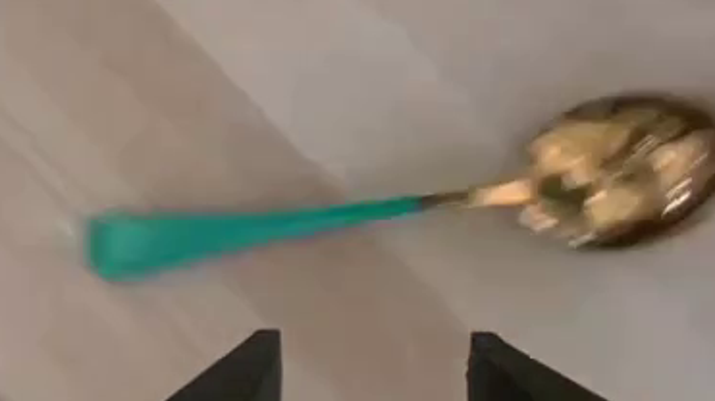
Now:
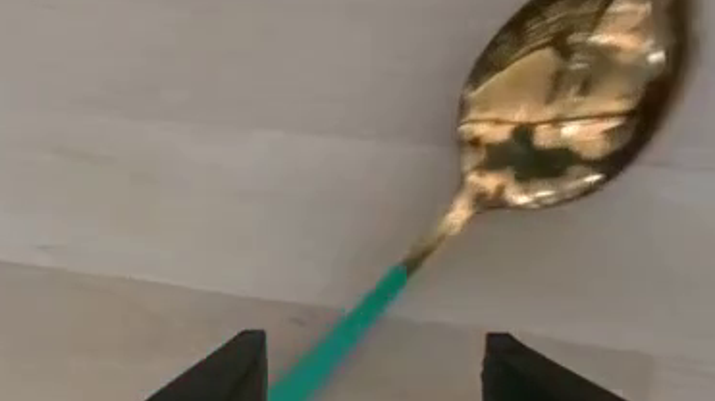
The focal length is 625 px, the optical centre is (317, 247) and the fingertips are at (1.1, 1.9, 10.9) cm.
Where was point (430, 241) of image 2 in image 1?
[447, 199]
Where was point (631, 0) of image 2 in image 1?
[696, 144]
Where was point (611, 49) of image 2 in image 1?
[660, 170]
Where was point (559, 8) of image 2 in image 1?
[650, 113]
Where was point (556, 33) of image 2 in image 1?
[635, 128]
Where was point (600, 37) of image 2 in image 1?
[660, 156]
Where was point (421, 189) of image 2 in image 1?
[469, 160]
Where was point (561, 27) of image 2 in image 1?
[641, 127]
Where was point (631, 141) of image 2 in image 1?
[627, 235]
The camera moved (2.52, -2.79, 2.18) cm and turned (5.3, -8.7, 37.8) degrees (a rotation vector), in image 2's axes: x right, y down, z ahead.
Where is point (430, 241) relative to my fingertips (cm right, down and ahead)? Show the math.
Same point in image 1: (447, 199)
Lens distortion: small
Without the rotation = (447, 199) rotated by (-5.3, 8.7, -37.8) degrees = (501, 150)
Parallax in y = 150 − 241 = -91 px
Pixels from centre = 150 − 247 = -97 px
Depth = (focal length × move down − pixels from centre × move ahead) ÷ parallax = (625 × (-2.79) − (-97) × 2.18) ÷ (-91) = (-1743.75 − (-211.46)) ÷ (-91) = -1532.29 ÷ (-91) = 16.8 cm
Right of the camera = (x − centre x) × depth ÷ focal length = (430 − 317) × 16.8 ÷ 625 = 3.0 cm
Down from the camera = (y − centre y) × depth ÷ focal length = (241 − 247) × 16.8 ÷ 625 = -0.2 cm
Offset = (right, down, depth) − fingertips = (3.0, -0.2, 16.8) − (1.1, 1.9, 10.9) = (1.9, -2.1, 5.9) cm
Between the fingers? no
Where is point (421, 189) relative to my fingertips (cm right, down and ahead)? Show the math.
Same point in image 1: (469, 160)
Lens distortion: small
Without the rotation = (469, 160) rotated by (-5.3, 8.7, -37.8) degrees = (493, 105)
Parallax in y = 105 − 189 = -84 px
Pixels from centre = 105 − 247 = -142 px
Depth = (focal length × move down − pixels from centre × move ahead) ÷ parallax = (625 × (-2.79) − (-142) × 2.18) ÷ (-84) = (-1743.75 − (-309.56)) ÷ (-84) = -1434.19 ÷ (-84) = 17.1 cm
Right of the camera = (x − centre x) × depth ÷ focal length = (421 − 317) × 17.1 ÷ 625 = 2.8 cm
Down from the camera = (y − centre y) × depth ÷ focal length = (189 − 247) × 17.1 ÷ 625 = -1.6 cm
Offset = (right, down, depth) − fingertips = (2.8, -1.6, 17.1) − (1.1, 1.9, 10.9) = (1.7, -3.5, 6.2) cm
Between the fingers? no
